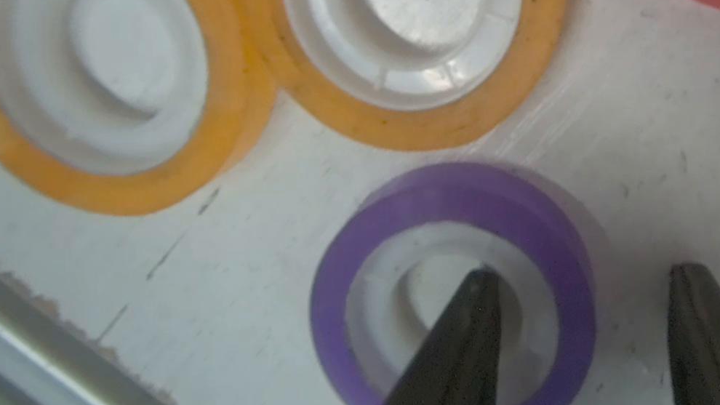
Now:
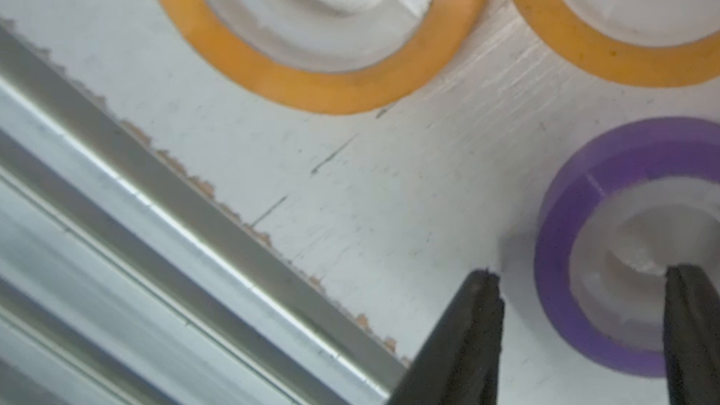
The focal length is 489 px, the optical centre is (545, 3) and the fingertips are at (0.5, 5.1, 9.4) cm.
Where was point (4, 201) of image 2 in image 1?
out of view
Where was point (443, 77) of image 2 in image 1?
[248, 165]
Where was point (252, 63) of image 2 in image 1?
[61, 175]
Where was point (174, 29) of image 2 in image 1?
out of view
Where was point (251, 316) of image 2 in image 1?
out of view
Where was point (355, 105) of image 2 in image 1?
[158, 203]
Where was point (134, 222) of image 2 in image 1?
out of view
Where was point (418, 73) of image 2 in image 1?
[209, 164]
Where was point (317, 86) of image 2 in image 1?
[122, 189]
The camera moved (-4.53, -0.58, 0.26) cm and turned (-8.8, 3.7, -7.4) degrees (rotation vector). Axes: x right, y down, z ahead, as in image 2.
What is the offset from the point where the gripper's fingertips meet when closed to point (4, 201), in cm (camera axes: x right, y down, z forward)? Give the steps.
Match in image 1: out of view, so can't triangulate
Depth: about 9.5 cm
Right of the camera: about -10.6 cm
Down from the camera: about 3.6 cm
From the fingertips = (right, down, depth) - fingertips = (-10.6, 3.6, 9.5) - (0.5, 5.1, 9.4) = (-11.1, -1.5, 0.1) cm
Would closing now pinch that exact spot? no
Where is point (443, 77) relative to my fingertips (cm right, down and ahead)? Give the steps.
Match in image 1: (248, 165)
Lens distortion: small
Without the rotation = (248, 165) rotated by (8.8, -3.7, 7.4) degrees = (200, 49)
Shift in x = 200 - 443 = -243 px
Pixels from centre = 200 - 545 = -345 px
Depth = (focal length * move right - pixels from centre * move ahead) / shift = (489 * (-4.53) - (-345) * 0.26) / (-243) = (-2215.17 - (-89.7)) / (-243) = -2125.47 / (-243) = 8.7 cm
Right of the camera = (x - centre x) * depth / focal length = (443 - 545) * 8.7 / 489 = -1.8 cm
Down from the camera = (y - centre y) * depth / focal length = (77 - 3) * 8.7 / 489 = 1.3 cm
From the fingertips = (right, down, depth) - fingertips = (-1.8, 1.3, 8.7) - (0.5, 5.1, 9.4) = (-2.3, -3.8, -0.7) cm
Would closing now pinch that exact spot? no
